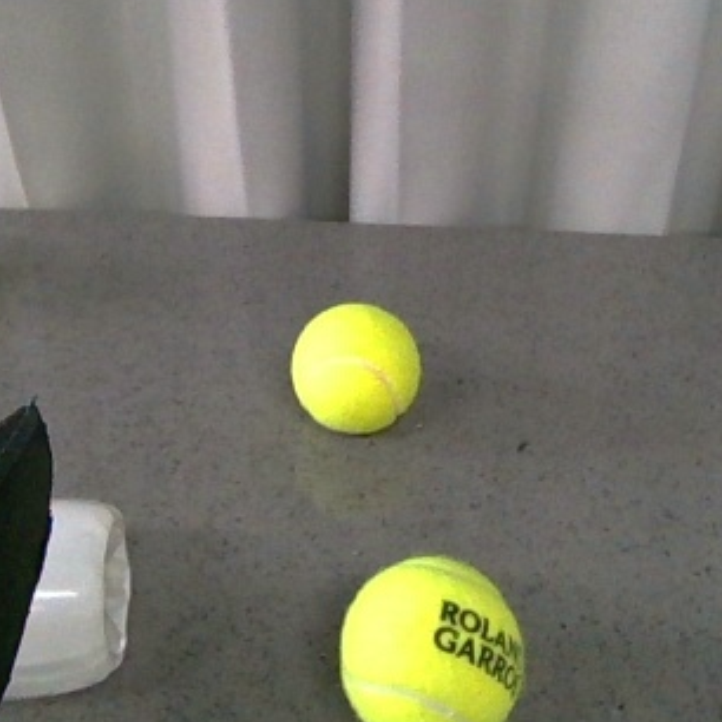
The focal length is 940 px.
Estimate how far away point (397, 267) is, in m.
0.642
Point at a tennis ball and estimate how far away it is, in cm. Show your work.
Location: (430, 642)
Edge pixels: (340, 657), (522, 657)
Size in pixels = 522 - 340 = 182 px
Actual size ≈ 6.5 cm
Depth = focal length * actual size / size in pixels = 940 * 6.5 / 182 = 33.6 cm
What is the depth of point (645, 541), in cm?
44.0
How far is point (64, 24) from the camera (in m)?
0.651
